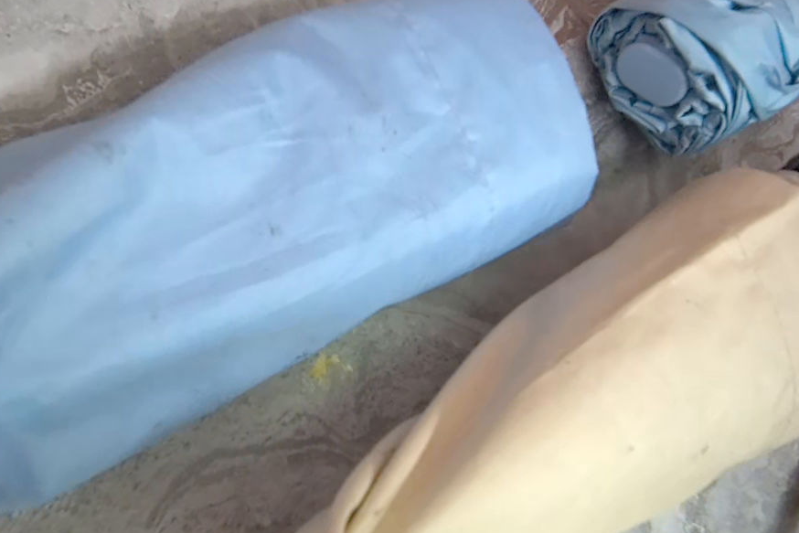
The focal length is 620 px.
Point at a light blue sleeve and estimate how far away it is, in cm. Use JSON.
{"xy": [95, 275], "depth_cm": 10.2}
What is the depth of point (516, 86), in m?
0.15
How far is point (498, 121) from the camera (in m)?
0.15
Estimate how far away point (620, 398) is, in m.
0.12
